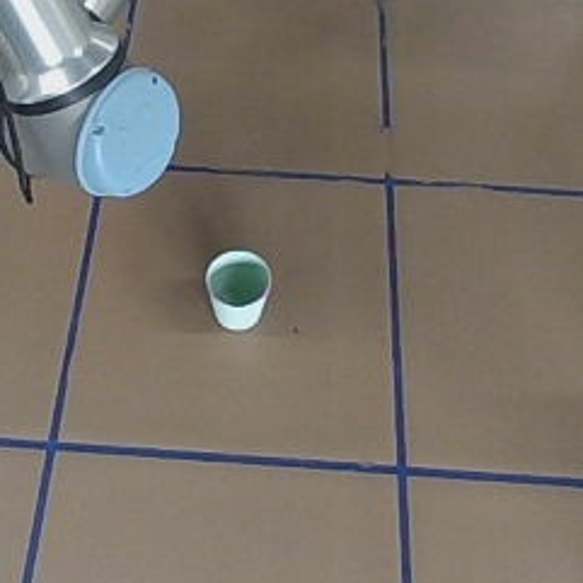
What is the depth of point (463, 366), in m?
1.080
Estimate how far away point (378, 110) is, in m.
1.310
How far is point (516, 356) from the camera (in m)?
1.086
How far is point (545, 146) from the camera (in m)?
1.273
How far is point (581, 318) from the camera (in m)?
1.116
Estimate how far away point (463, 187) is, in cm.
123.1
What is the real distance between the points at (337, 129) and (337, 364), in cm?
36.8
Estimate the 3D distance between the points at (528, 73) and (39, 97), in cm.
86.5
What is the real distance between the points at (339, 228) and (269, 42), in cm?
35.5
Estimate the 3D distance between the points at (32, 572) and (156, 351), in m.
0.279
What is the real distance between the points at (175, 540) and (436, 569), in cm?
27.9
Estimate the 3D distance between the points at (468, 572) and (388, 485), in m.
0.118
